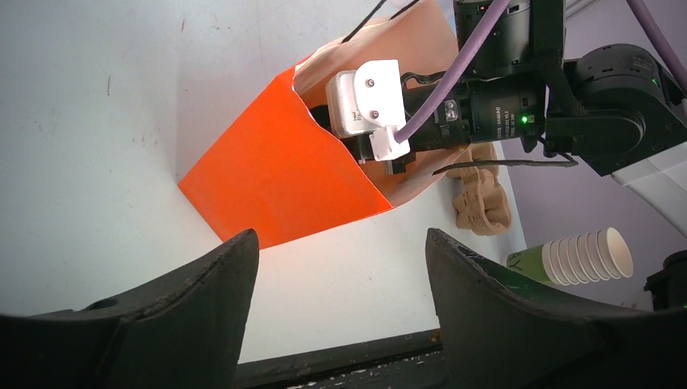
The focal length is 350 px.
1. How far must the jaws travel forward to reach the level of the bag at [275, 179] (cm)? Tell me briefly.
The bag at [275, 179]: 11.1 centimetres.
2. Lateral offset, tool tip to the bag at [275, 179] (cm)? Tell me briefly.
It comes to 5.5 centimetres left.
